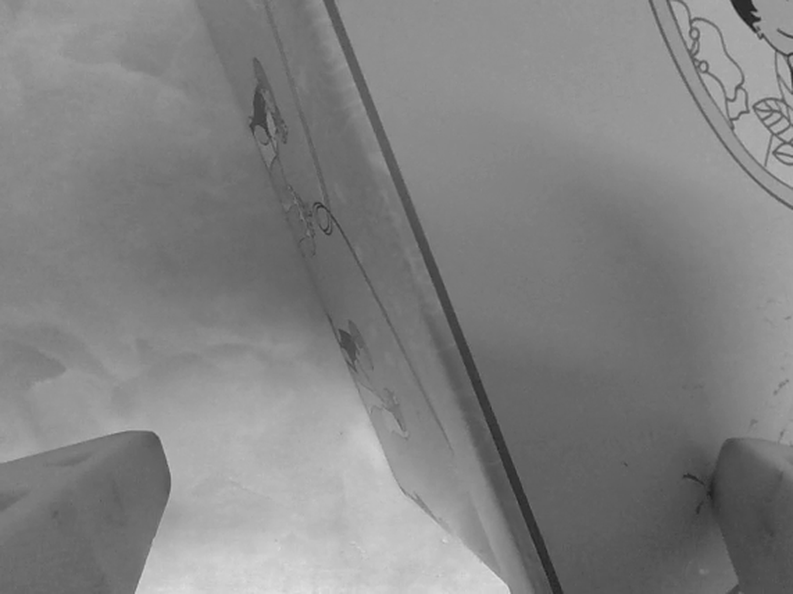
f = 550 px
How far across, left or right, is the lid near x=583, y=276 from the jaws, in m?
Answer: Taken left-right from the claw, the lid near x=583, y=276 is located 0.02 m right.
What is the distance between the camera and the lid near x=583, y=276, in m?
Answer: In this image, the depth of the lid near x=583, y=276 is roughly 0.09 m.
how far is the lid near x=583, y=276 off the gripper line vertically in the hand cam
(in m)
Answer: Viewed through the wrist-mounted camera, the lid near x=583, y=276 is displaced vertically from the gripper's boresight by 0.03 m up.
